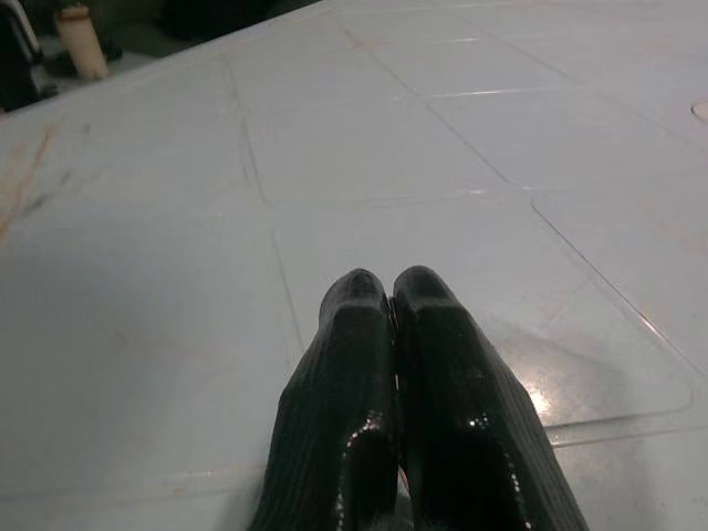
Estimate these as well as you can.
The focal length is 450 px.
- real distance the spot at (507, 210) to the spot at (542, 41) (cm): 24.1
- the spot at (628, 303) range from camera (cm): 14.3
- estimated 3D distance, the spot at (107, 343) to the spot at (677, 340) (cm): 17.0
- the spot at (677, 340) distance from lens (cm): 13.1
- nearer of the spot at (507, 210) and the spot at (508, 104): spot at (507, 210)
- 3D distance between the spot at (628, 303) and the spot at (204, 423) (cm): 13.2
